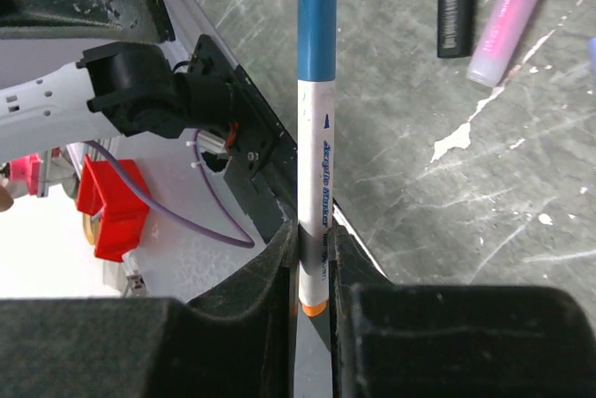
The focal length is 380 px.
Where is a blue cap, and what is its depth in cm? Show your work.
Pixel: (324, 18)
Opposite edges: (298, 30), (336, 30)
Size in the image = 336 - 298 = 38 px
Actual size: about 1.2 cm
Depth = focal length * actual size / size in the image = 380 * 1.2 / 38 = 12.0 cm
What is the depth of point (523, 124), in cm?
25.1
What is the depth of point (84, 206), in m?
0.709
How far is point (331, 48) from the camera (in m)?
0.120
